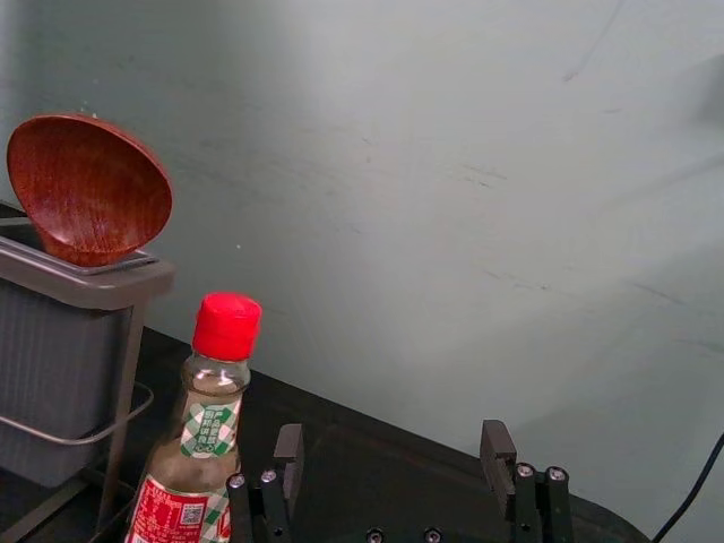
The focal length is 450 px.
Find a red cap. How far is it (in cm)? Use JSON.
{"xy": [230, 317], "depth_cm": 21.4}
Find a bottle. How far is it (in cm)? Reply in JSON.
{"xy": [182, 500], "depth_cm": 21.8}
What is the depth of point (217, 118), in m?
0.744
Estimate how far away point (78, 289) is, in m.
0.185
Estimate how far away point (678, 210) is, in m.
0.634
